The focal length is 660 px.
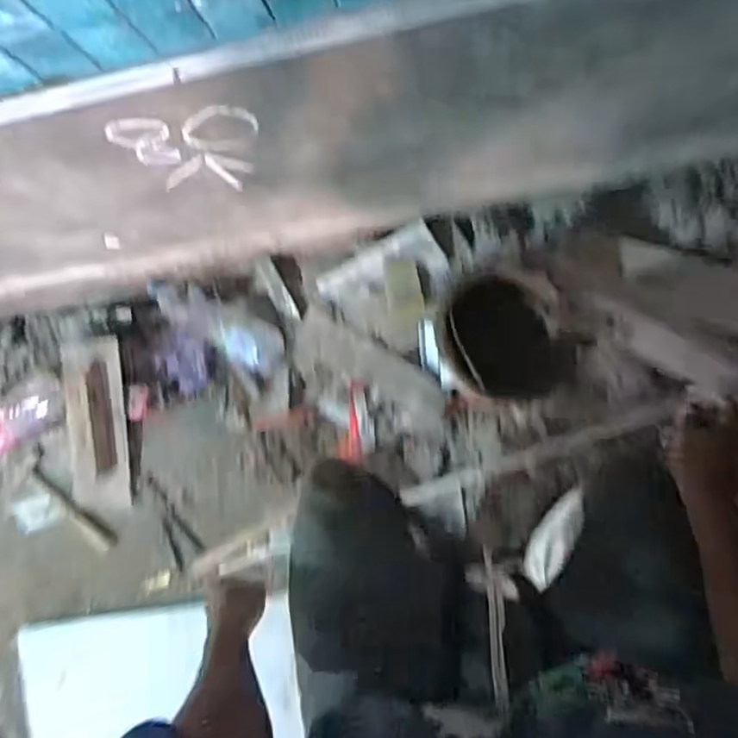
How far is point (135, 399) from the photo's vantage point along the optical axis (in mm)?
1430

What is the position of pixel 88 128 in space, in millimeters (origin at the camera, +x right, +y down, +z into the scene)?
(-287, -246, 672)

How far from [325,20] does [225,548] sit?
3.713 feet

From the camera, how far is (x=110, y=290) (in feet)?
4.951

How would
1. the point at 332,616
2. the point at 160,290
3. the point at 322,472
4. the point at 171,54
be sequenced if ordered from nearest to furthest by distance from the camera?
1. the point at 171,54
2. the point at 332,616
3. the point at 322,472
4. the point at 160,290

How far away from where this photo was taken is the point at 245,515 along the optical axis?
1404 mm

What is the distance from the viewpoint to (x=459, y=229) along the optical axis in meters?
1.284

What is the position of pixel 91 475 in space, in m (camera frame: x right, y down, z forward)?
(-0.586, 0.225, 1.389)

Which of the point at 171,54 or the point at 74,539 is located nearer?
the point at 171,54

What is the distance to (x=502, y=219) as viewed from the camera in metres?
1.278

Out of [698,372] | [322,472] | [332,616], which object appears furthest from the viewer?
[698,372]

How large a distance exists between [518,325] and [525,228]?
19.6 centimetres

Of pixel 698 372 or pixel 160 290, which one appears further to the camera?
pixel 160 290

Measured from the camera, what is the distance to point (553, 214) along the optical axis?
127.3cm

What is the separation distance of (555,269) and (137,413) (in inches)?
36.29

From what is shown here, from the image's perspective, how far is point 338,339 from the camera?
53.66 inches

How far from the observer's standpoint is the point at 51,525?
1494 millimetres

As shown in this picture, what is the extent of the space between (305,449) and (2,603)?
2.773ft

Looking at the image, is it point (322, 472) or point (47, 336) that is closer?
point (322, 472)

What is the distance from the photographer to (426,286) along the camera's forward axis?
1.300m

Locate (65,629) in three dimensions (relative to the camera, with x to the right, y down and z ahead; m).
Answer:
(-0.694, 0.597, 1.505)

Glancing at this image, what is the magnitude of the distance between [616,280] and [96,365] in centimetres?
106.9

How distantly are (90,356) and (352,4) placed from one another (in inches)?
43.01
